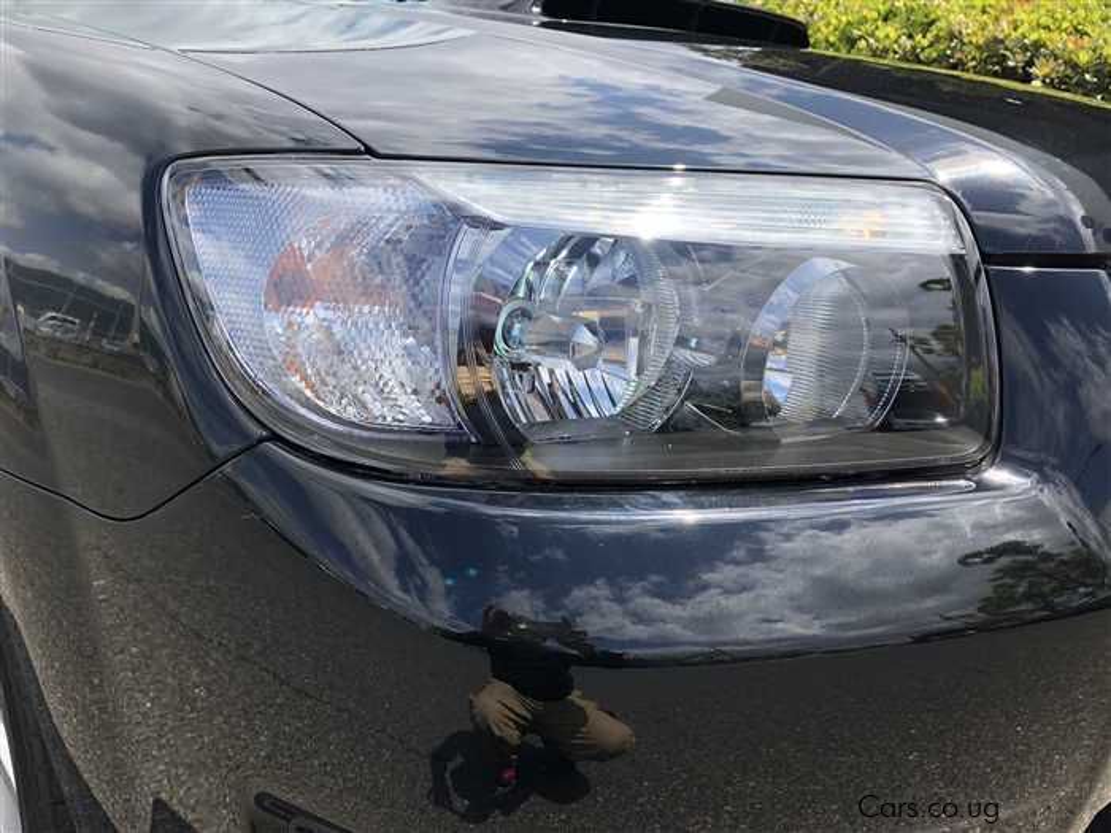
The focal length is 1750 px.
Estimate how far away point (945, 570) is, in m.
1.013
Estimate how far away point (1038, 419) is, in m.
1.088
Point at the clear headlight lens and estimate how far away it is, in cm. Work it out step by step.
Pixel: (591, 316)
Edge pixels: (191, 284), (991, 348)
Span in the image = sqrt((991 - 191)^2 + (348 - 284)^2) = 803 px
Physical span: about 48.0 cm
Depth = focal length * physical span / span in the image = 1750 * 48.0 / 803 = 104.6 cm
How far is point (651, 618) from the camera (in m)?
0.969
